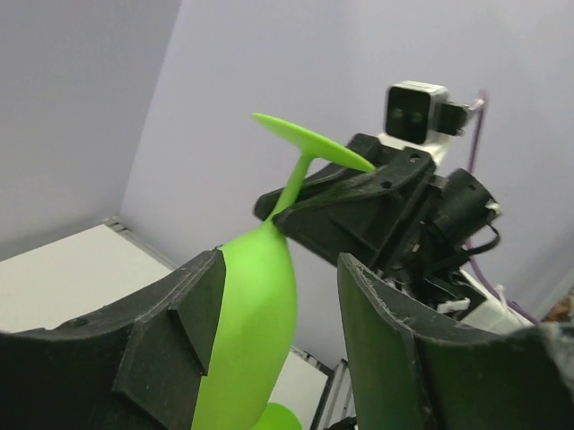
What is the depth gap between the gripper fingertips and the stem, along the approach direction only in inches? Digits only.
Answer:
2.2
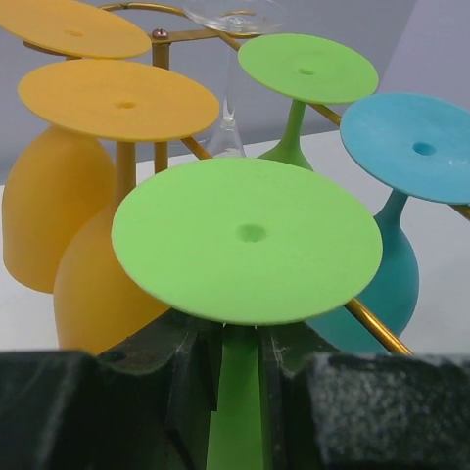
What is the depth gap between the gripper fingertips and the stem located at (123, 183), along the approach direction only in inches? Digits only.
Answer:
1.8
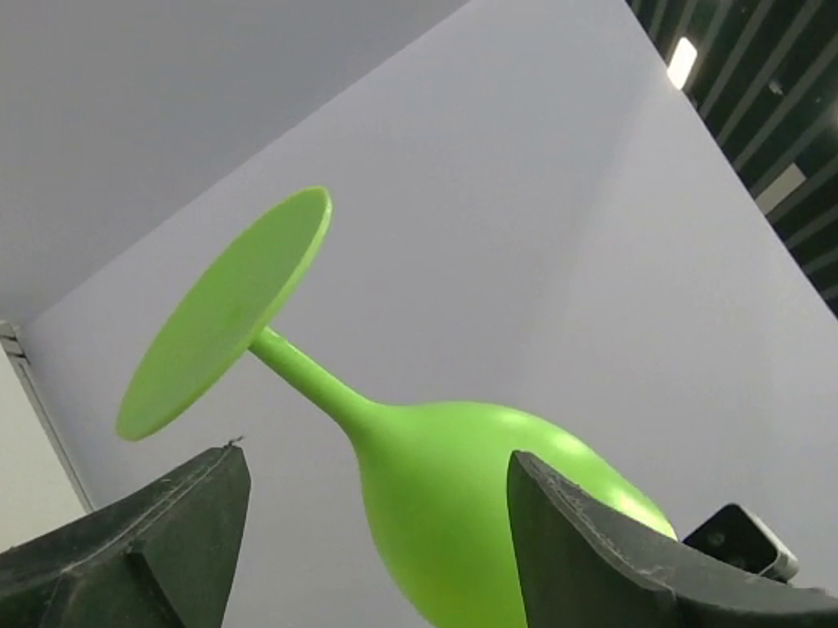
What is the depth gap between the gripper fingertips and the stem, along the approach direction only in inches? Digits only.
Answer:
1.0
